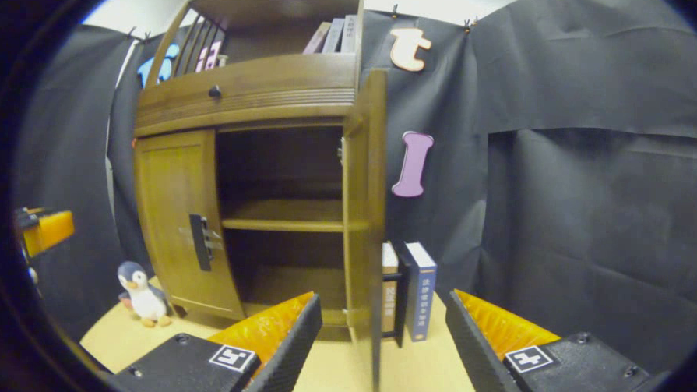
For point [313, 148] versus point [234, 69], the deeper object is point [313, 148].
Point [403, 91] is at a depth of 98.8 centimeters.
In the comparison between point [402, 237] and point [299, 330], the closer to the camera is point [299, 330].
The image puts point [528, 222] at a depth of 68.9 centimeters.
